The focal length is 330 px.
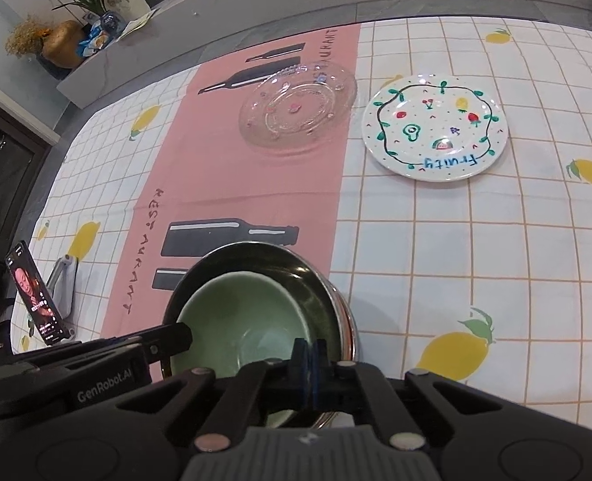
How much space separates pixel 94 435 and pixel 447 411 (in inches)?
2.97

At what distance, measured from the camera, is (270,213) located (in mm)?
326

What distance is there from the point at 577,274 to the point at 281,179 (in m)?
0.290

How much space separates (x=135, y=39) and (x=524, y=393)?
79.50 inches

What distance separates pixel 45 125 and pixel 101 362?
273.6 cm

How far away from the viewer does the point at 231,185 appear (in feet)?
1.191

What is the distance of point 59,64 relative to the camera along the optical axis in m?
1.550

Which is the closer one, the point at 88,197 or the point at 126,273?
the point at 126,273

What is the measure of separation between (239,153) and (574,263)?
360mm

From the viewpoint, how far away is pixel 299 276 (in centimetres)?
17.0

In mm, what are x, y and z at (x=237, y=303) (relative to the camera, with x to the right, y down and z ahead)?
(-32, 34, 180)

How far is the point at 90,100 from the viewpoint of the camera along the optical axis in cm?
188.6

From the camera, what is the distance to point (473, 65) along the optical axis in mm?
308

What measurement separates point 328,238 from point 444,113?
0.568ft

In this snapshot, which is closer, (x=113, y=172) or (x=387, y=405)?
(x=387, y=405)

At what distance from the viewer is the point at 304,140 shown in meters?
0.348

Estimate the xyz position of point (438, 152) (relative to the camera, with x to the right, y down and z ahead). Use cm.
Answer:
(12.8, -8.2, 27.7)

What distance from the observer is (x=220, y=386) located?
84 millimetres

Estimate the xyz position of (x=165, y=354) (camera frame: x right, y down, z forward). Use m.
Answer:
(-0.071, 0.060, 0.161)

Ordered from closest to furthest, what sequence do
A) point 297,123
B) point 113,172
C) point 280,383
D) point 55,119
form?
1. point 280,383
2. point 297,123
3. point 113,172
4. point 55,119

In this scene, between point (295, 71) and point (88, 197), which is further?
point (88, 197)

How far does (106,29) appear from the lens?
4.581 ft

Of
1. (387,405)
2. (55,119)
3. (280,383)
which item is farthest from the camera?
(55,119)
